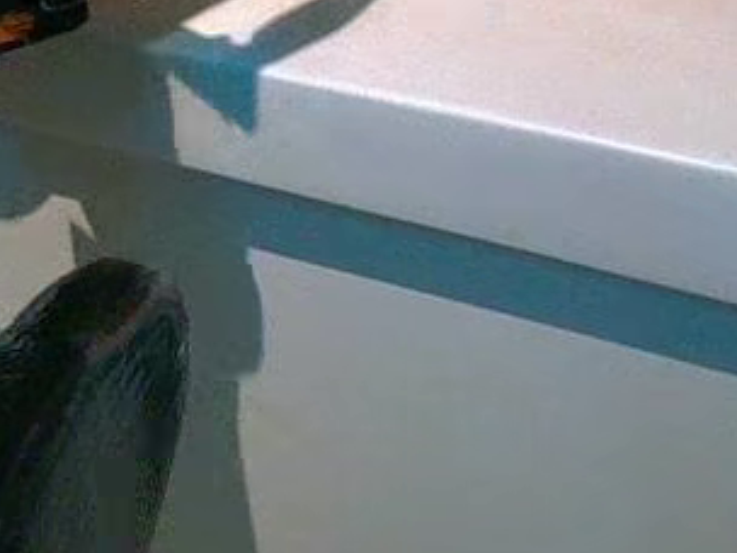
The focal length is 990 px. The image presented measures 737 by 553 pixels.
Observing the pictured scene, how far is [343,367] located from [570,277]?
0.089 metres

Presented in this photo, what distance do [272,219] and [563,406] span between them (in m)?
0.093

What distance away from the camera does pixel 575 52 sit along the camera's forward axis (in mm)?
222

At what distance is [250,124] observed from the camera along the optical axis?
9.05 inches

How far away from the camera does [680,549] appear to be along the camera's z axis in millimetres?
277

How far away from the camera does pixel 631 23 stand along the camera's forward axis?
0.764ft

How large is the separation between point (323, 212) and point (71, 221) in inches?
3.91

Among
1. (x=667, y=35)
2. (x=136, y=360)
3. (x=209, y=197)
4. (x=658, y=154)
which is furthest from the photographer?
(x=209, y=197)

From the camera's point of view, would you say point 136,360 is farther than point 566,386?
No

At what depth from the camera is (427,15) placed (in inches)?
9.42

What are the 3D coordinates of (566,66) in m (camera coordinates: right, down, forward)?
(0.045, -0.048, 0.218)

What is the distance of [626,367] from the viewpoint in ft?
0.795

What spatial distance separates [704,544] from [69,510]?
237 millimetres

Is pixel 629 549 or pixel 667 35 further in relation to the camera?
pixel 629 549

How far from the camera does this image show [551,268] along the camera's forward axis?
0.233 meters

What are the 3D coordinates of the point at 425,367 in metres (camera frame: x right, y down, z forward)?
(0.016, 0.025, 0.278)

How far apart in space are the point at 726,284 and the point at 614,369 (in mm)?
55

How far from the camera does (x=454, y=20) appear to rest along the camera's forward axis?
0.776 ft

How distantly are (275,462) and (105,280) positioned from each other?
10.42 inches

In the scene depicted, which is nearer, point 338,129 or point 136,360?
point 136,360

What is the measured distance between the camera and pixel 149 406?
91 mm

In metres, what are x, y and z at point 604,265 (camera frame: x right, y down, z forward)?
(0.051, -0.002, 0.208)

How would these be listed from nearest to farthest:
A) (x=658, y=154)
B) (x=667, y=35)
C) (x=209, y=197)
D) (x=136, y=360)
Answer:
(x=136, y=360) → (x=658, y=154) → (x=667, y=35) → (x=209, y=197)
